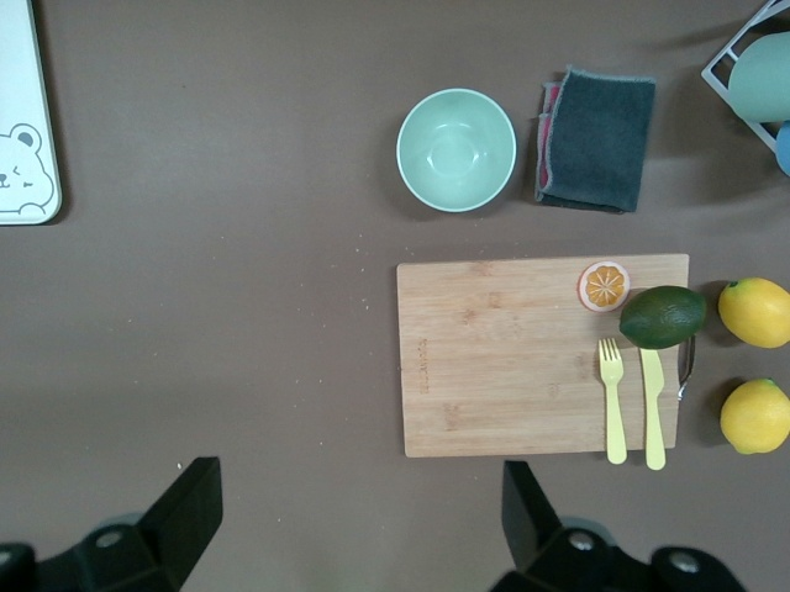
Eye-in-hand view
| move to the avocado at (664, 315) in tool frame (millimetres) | 287 right; 5 up; 322 forward |
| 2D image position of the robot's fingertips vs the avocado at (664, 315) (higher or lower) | lower |
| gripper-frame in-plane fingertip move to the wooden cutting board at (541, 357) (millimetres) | 182 right; 55 down |
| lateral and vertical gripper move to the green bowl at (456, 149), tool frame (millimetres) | 77 right; 178 up |
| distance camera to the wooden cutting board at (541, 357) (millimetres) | 558 |
